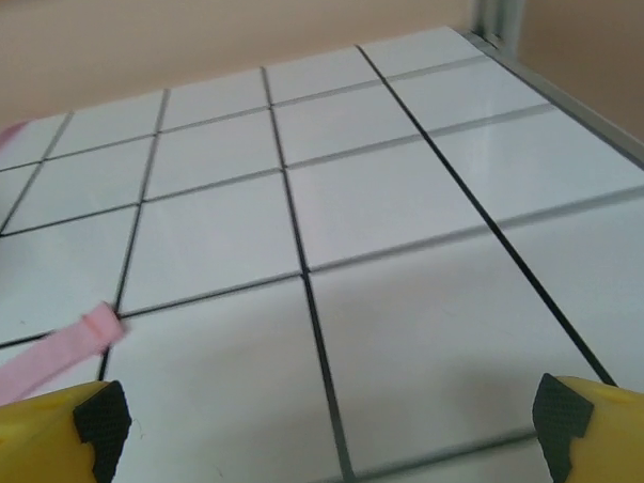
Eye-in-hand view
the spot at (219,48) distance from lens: 43.7 centimeters
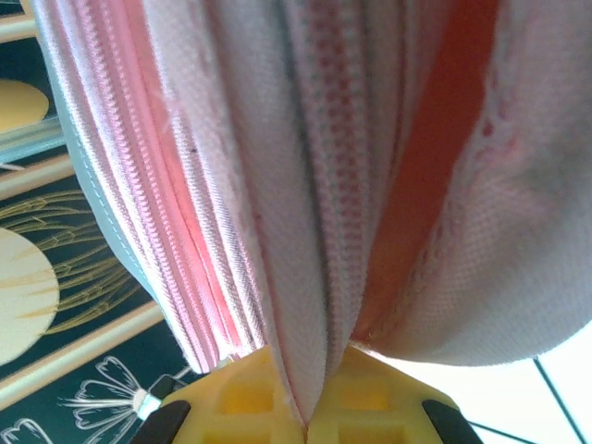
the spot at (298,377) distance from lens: 6.5 centimeters
